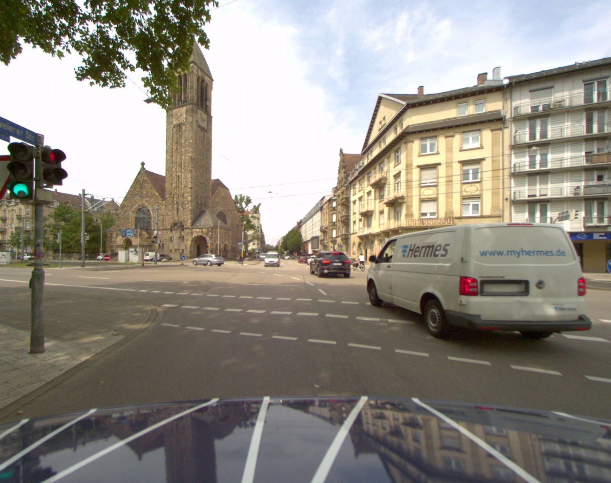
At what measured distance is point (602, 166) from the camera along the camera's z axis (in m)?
30.1

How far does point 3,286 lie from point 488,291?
19887mm

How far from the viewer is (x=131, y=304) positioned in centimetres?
908

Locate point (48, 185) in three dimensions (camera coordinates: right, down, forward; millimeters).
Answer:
(-3806, -836, 3794)

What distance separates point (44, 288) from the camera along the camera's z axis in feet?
40.9

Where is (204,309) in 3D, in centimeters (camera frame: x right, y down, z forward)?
(-308, 205, 823)

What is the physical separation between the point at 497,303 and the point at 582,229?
34844 mm

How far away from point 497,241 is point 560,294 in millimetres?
964

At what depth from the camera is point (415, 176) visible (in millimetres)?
34654

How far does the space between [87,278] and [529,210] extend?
3910 cm

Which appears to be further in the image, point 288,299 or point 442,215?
point 442,215

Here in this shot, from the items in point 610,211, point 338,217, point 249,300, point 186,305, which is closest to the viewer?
point 186,305

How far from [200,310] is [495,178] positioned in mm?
33751

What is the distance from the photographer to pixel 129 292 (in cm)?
1149

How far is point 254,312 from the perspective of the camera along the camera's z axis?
7795 millimetres

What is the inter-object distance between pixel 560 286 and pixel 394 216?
34970mm

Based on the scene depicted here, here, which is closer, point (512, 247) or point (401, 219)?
point (512, 247)

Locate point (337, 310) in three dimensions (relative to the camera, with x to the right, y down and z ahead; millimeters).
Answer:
(863, 2086, 8794)

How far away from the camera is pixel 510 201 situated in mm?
32034

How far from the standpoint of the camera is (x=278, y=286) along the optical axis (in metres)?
14.7

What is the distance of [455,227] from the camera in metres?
32.8

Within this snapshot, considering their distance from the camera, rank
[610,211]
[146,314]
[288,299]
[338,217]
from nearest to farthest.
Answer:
[146,314] → [288,299] → [610,211] → [338,217]

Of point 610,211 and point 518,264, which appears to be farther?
point 610,211
